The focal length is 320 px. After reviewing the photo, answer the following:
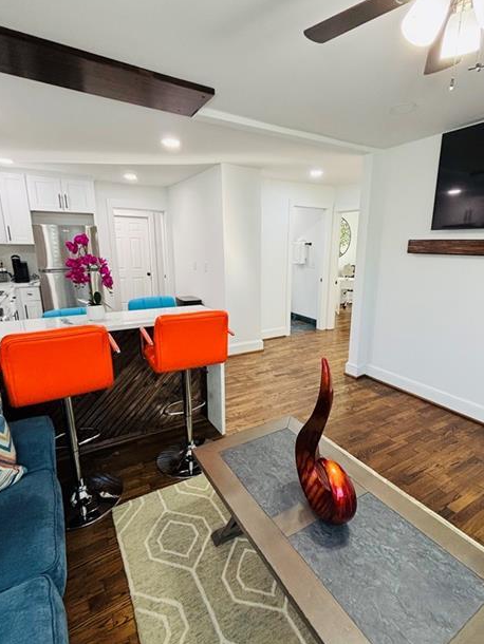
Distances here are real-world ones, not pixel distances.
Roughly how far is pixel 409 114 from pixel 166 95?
173cm

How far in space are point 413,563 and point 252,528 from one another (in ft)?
1.83

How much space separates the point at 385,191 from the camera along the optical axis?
3.24m

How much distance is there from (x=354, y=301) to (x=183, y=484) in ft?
8.42

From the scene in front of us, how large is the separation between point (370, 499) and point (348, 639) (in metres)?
0.53

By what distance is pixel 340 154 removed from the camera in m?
3.35

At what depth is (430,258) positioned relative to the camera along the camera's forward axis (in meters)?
2.90

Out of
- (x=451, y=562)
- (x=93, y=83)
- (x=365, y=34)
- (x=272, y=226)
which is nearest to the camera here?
(x=451, y=562)

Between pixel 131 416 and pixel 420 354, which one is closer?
pixel 131 416

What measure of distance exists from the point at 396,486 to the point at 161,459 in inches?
64.1

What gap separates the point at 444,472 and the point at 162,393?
217cm

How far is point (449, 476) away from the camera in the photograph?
2.08 metres

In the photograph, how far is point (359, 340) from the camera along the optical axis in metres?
3.54

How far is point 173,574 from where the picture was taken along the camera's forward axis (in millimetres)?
1528

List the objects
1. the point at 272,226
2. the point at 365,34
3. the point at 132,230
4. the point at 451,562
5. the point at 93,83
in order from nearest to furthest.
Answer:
the point at 451,562 → the point at 365,34 → the point at 93,83 → the point at 272,226 → the point at 132,230

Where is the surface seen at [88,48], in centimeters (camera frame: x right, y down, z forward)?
(-77, -140, 170)

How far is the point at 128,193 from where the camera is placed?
5618 mm

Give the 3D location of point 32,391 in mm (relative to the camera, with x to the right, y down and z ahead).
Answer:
(-1014, 339, 1631)

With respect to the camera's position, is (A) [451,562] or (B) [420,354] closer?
(A) [451,562]

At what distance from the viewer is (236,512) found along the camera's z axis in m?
1.24

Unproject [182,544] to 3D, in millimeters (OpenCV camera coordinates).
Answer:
(-304, 1163, 1678)

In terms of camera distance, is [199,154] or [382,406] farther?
[199,154]

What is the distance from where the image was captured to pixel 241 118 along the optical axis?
2.48 m
